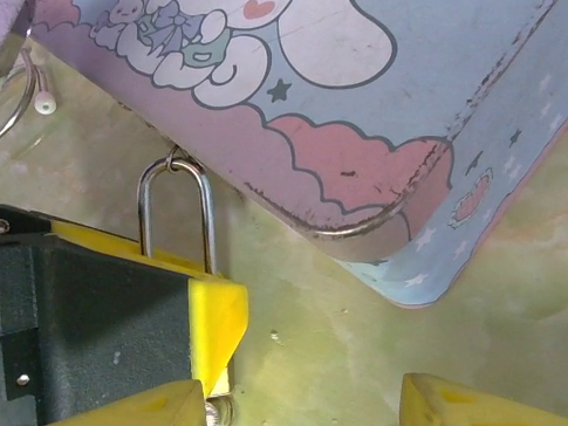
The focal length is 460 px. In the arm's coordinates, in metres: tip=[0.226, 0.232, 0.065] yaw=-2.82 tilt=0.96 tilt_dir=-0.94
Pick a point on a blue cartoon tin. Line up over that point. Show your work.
Blue cartoon tin: pixel (384, 80)
Where the gripper would land: (375, 412)
Offset right in the image: about 0.029 m
Offset up in the image: about 0.056 m
Image right, in the arm's axes = (cos(yaw), sin(yaw)) = (cos(-2.82), sin(-2.82)) = (-0.949, -0.316)
Image up, in the arm's axes = (-sin(yaw), cos(yaw)) = (0.316, -0.949)
Move = offset right * image right + offset up * image up = 0.029 * (-0.949, -0.316) + 0.056 * (0.316, -0.949) = (-0.010, -0.062) m
Goal = tip + move = (0.226, 0.232) + (-0.010, -0.062) = (0.216, 0.170) m
Length of the move = sqrt((-0.010)^2 + (-0.062)^2) = 0.063 m
Lined up already (within 0.02 m)? 0.063 >= 0.02, so no
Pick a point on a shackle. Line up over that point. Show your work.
Shackle: pixel (176, 213)
Where the gripper would land: (375, 412)
Offset right in the image: about -0.080 m
Offset up in the image: about 0.085 m
Image right, in the arm's axes = (cos(yaw), sin(yaw)) = (cos(-2.82), sin(-2.82)) = (-0.949, -0.316)
Image up, in the arm's axes = (-sin(yaw), cos(yaw)) = (0.316, -0.949)
Move = offset right * image right + offset up * image up = -0.080 * (-0.949, -0.316) + 0.085 * (0.316, -0.949) = (0.103, -0.055) m
Goal = tip + move = (0.226, 0.232) + (0.103, -0.055) = (0.329, 0.177) m
Length of the move = sqrt(0.103^2 + (-0.055)^2) = 0.117 m
Lined up already (within 0.02 m)? 0.117 >= 0.02, so no
